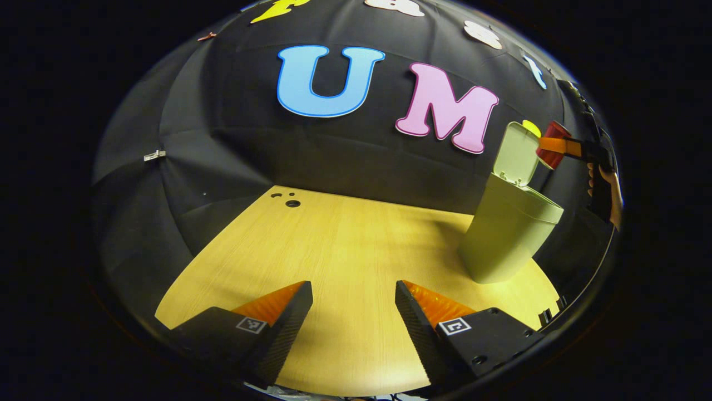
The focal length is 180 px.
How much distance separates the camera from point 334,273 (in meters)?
0.364

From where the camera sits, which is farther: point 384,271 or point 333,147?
point 333,147

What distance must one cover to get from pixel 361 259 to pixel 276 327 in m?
0.359

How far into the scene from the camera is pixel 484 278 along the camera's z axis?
348mm

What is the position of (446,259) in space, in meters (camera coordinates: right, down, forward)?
(0.264, 0.175, 0.451)

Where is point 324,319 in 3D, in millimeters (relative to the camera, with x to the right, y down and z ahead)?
(-56, 225, 253)

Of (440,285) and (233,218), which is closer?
(440,285)

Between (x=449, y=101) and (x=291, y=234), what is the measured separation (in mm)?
688

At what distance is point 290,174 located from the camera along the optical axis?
2.084 feet

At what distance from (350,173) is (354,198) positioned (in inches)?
5.47

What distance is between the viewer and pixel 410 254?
459 mm

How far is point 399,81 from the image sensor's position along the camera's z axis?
420mm

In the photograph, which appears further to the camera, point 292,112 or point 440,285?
point 292,112

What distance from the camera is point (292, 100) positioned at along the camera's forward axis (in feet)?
1.468

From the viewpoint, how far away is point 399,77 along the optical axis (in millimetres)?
411

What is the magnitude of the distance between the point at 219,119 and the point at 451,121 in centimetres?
84.9

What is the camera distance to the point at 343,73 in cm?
40.4
